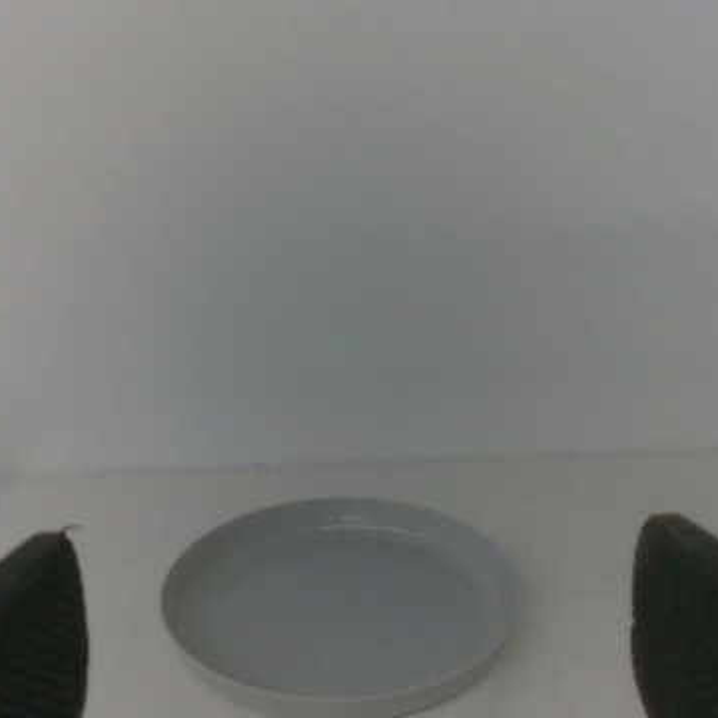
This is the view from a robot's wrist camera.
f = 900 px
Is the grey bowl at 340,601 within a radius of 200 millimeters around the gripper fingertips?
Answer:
nope
